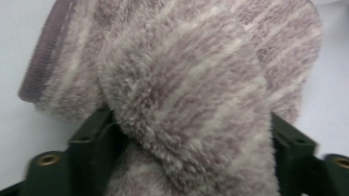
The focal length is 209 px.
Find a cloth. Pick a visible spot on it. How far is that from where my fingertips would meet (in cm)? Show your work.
Where the fingertips would meet: pixel (178, 121), depth ~ 11.4 cm
Cloth: pixel (187, 88), depth ~ 6.4 cm
Ahead = object depth - fingertip depth = 6.4 - 11.4 = -5.0 cm
Right of the fingertips ~ -0.1 cm
Down from the fingertips ~ -1.3 cm
Straight-line distance = sqrt(ahead**2 + right**2 + down**2) = sqrt((-5.0)**2 + (-0.1)**2 + (-1.3)**2) = 5.2 cm
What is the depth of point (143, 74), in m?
0.066
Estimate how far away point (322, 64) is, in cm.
14.6
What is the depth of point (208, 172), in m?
0.062
